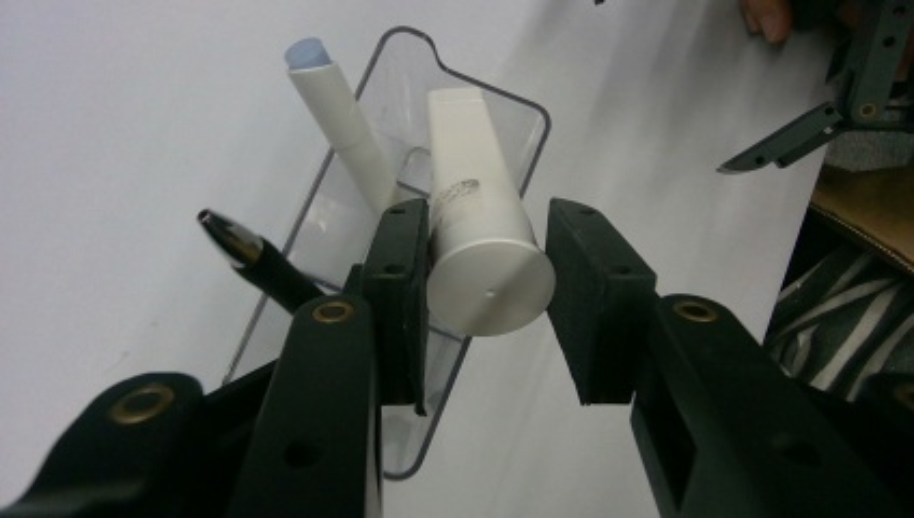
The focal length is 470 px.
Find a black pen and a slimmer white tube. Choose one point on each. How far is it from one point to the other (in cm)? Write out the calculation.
Black pen: at (257, 262), depth ≈ 11.9 cm
Slimmer white tube: at (343, 117), depth ≈ 12.6 cm
Gap in the image plane ≈ 4.4 cm
Depth gap = 12.6 − 11.9 = 0.7 cm
Straight-line distance = √(gap in the image plane² + depth gap²) = √(4.4² + 0.7²) = 4.5 cm
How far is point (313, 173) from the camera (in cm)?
24.8
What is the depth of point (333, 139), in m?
0.132
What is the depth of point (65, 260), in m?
0.237
